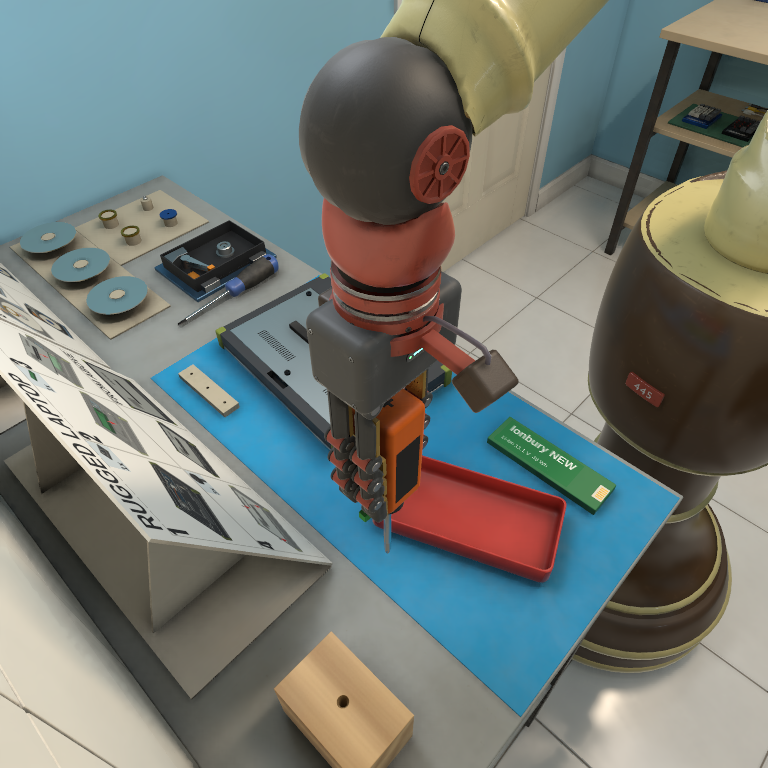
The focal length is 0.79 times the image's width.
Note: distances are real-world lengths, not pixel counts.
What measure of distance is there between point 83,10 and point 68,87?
0.13 m

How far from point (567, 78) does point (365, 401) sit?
2427 mm

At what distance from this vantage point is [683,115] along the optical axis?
216.7 centimetres

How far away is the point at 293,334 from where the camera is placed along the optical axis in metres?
0.91

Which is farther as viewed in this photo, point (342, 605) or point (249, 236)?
point (249, 236)

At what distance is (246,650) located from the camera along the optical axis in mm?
637

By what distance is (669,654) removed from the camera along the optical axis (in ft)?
4.35

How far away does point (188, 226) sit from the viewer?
1164 millimetres

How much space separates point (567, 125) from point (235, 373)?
2191mm

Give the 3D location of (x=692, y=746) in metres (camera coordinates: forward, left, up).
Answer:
(1.310, -0.657, -0.772)

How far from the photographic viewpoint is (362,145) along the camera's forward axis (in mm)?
260

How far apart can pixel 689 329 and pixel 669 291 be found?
0.06 m

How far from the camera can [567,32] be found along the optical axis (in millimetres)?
286

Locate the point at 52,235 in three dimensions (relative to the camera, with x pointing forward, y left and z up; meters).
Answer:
(1.110, 0.599, 0.268)

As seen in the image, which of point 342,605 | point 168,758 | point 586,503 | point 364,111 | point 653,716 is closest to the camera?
point 364,111

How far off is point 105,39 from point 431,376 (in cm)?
87.0

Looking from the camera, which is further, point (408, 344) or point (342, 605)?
point (342, 605)

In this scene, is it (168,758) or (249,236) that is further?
(249,236)

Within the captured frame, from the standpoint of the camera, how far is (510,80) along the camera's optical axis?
0.28 meters

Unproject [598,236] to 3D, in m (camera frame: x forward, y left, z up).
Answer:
(2.588, -0.903, 0.621)

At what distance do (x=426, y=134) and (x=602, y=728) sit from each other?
1.45 metres

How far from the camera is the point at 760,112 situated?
218.5 centimetres

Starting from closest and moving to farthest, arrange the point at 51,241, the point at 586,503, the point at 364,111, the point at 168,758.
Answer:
the point at 364,111 → the point at 168,758 → the point at 586,503 → the point at 51,241
